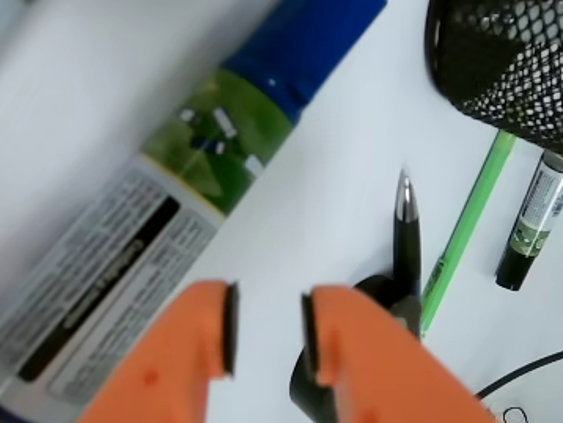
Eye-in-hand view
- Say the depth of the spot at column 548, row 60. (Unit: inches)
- around 5.3in
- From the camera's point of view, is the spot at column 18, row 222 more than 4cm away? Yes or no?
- yes
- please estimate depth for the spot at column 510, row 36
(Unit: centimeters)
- around 13.8cm
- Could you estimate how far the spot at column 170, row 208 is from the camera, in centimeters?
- around 9.2cm
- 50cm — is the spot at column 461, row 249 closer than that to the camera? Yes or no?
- yes
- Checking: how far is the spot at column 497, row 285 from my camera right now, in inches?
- around 15.5in
